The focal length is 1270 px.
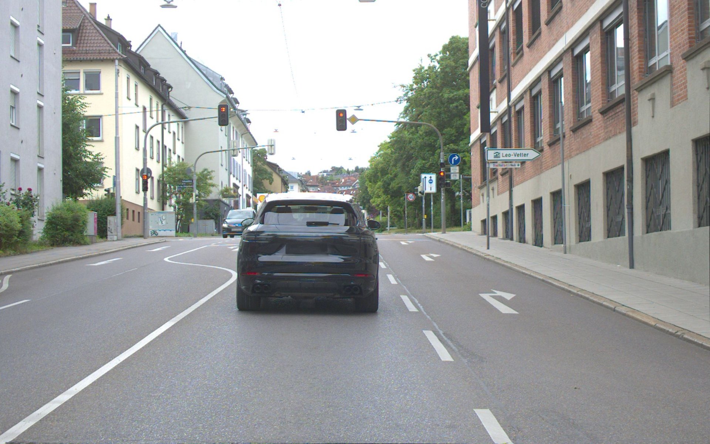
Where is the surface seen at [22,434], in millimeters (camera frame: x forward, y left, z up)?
(8438, 2196, -1433)

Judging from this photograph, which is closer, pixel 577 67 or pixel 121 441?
pixel 121 441

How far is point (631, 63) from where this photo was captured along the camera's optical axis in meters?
29.8

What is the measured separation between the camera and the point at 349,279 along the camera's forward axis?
654 inches

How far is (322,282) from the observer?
16537 mm

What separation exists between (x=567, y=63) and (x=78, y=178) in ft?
103

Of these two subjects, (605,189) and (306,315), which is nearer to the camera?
(306,315)

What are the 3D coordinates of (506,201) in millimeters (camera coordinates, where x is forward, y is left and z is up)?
(52669, -6392, 682)

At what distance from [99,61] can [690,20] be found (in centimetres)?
6032

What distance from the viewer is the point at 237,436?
8365 mm

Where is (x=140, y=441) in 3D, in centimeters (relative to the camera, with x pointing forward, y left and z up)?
(818, 137, -144)

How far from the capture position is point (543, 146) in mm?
42430

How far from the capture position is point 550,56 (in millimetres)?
40553

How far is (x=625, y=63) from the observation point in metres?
30.7

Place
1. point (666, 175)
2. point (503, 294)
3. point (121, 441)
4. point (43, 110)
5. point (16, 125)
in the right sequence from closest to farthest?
point (121, 441) < point (503, 294) < point (666, 175) < point (16, 125) < point (43, 110)

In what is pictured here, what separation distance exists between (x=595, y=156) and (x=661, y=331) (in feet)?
54.8

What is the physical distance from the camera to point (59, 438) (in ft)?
27.2

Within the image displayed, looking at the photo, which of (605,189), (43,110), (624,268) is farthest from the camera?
(43,110)

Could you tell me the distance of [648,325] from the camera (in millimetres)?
17356

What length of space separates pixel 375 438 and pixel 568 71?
3041 cm

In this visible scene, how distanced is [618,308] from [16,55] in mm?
35594

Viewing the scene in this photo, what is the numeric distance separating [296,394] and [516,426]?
1955 millimetres

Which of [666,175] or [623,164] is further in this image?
[623,164]
